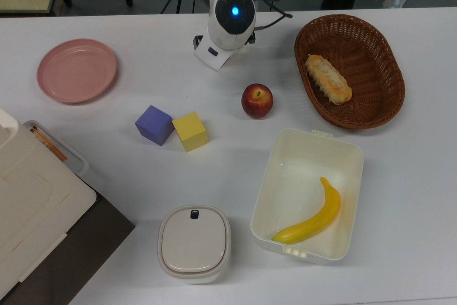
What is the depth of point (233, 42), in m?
0.722
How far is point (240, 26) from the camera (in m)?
0.664
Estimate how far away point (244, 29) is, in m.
0.673
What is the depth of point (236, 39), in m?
0.699
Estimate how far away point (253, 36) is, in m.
0.903
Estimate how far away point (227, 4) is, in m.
0.649
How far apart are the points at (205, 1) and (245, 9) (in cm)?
9.6
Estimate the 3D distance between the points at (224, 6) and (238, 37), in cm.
5.9
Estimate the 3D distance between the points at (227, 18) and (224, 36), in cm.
4.1
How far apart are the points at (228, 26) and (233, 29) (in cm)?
1.1
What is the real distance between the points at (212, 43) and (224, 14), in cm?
14.5
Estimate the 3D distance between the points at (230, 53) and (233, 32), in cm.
12.8
